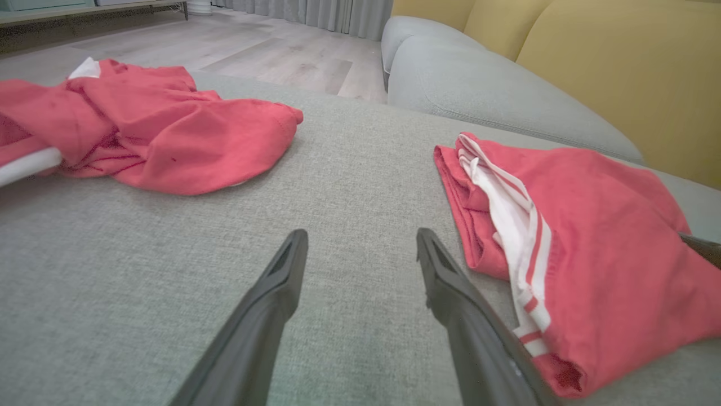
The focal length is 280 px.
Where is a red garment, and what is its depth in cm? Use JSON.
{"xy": [614, 288], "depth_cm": 14.1}
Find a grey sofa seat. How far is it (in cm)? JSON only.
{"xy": [457, 82], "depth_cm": 64.4}
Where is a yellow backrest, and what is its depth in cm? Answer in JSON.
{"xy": [627, 52], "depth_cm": 75.7}
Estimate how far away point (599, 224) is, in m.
0.169
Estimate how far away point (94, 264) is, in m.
0.130
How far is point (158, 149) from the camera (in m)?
0.152
